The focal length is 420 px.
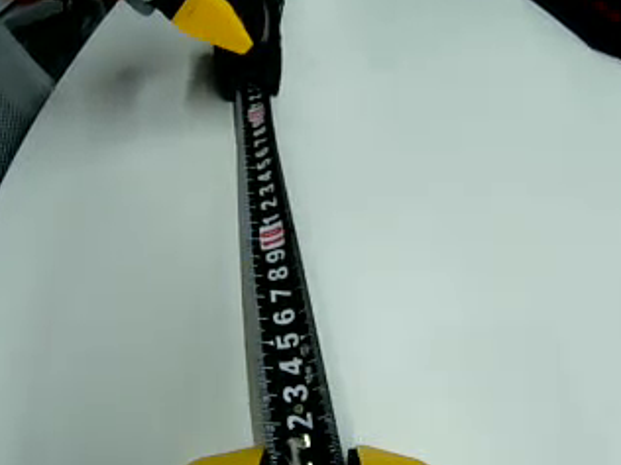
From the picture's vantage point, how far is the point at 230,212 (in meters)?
0.20

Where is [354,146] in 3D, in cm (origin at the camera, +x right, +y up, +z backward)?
(2.6, 5.0, -23.6)

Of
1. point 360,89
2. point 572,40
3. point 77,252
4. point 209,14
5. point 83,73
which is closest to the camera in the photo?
point 77,252

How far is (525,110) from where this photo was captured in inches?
10.55

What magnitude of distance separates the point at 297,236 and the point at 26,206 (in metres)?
0.17

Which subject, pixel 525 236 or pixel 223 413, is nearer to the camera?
pixel 223 413

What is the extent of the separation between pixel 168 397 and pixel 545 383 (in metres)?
0.15

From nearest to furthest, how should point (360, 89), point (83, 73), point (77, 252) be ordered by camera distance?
point (77, 252)
point (360, 89)
point (83, 73)

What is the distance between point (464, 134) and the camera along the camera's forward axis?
24.6cm

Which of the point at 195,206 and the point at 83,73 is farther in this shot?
the point at 83,73

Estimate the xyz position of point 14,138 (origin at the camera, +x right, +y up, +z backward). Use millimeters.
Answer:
(-249, 81, -280)

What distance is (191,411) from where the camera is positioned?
0.14 meters

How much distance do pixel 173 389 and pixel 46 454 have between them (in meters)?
0.06

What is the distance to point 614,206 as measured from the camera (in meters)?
0.21

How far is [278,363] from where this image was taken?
14.1cm

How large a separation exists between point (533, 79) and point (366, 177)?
0.21 metres

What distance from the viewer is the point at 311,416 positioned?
0.12 metres

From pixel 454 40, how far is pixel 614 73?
189mm

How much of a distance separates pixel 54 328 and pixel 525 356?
0.21 metres

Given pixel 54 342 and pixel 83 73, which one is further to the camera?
pixel 83 73

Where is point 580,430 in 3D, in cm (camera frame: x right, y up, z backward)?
(11.1, -8.1, -13.0)

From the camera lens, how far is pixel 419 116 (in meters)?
0.26

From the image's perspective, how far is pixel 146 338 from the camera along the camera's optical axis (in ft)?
0.53
